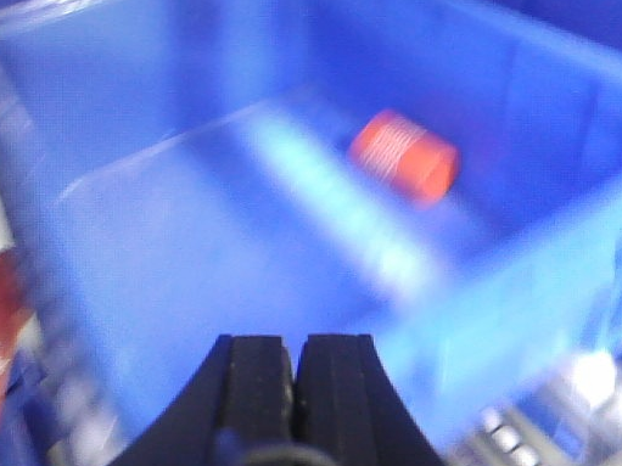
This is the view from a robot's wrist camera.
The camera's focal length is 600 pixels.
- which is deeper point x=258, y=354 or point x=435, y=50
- Point x=435, y=50 is the farther one.
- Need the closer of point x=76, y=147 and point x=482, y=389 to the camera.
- That would be point x=482, y=389.
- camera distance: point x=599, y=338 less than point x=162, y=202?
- Yes.
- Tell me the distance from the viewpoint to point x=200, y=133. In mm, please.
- 567 mm.
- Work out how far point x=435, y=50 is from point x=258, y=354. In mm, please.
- It comes to 395 mm.
